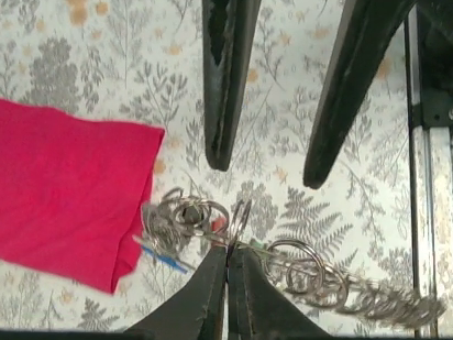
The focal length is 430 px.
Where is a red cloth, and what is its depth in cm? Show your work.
Pixel: (51, 185)
Endpoints: (25, 265), (71, 117)
Apparent size = √((71 - 25)² + (265 - 117)²) = 155 px
True size ≈ 21.4 cm
Depth = focal length · true size / apparent size = 430 · 21.4 / 155 = 59.4 cm
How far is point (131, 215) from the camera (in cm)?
55.0
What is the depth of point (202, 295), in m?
0.096
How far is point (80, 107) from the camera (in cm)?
61.7
